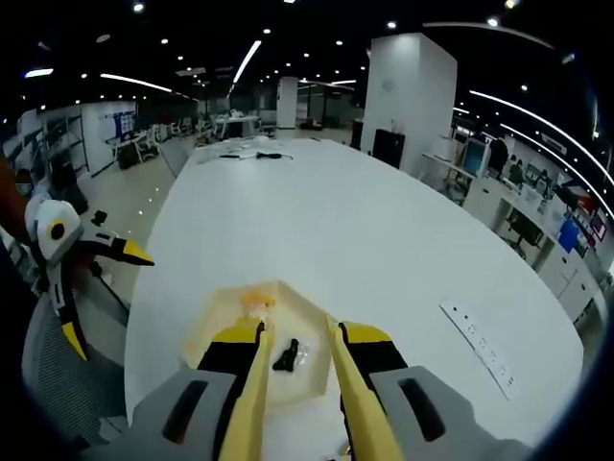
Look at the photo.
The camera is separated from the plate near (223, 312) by 29.1 cm.
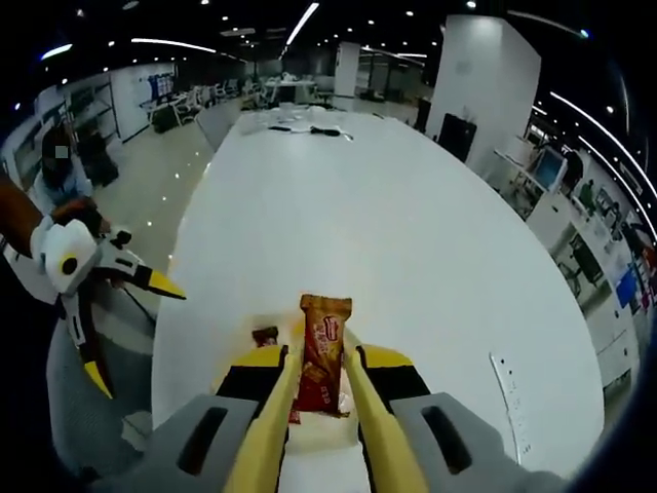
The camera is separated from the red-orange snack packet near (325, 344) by 12.5 cm.
